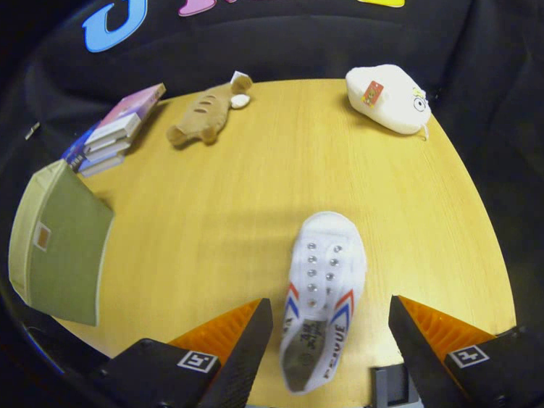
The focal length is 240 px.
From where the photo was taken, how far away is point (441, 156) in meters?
0.342

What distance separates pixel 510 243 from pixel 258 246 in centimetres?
73.8

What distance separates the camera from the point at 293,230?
1.013 ft

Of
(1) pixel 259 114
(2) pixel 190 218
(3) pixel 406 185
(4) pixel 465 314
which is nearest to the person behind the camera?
(4) pixel 465 314

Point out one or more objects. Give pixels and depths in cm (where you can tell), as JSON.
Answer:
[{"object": "white plush toy", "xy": [389, 98], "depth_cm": 33.9}, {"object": "brown plush toy", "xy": [208, 116], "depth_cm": 45.6}, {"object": "storage box", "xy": [61, 250]}, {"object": "wooden table", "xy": [209, 229], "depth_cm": 33.9}]

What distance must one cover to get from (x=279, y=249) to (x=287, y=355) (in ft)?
0.491

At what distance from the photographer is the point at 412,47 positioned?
1.635 ft

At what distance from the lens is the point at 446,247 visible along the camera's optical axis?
243 millimetres

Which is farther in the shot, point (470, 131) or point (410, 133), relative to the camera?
point (470, 131)

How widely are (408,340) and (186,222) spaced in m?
0.339

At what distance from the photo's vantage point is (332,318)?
0.656 ft

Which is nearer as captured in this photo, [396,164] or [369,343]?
[369,343]

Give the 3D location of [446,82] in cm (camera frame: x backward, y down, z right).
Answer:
(-58.1, -52.6, 59.2)

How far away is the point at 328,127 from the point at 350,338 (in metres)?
0.416

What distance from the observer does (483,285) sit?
19.5 cm

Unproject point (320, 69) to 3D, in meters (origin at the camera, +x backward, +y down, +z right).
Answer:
(-0.631, -0.488, 0.124)

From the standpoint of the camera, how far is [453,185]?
0.981 ft

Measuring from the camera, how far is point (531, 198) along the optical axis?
346mm
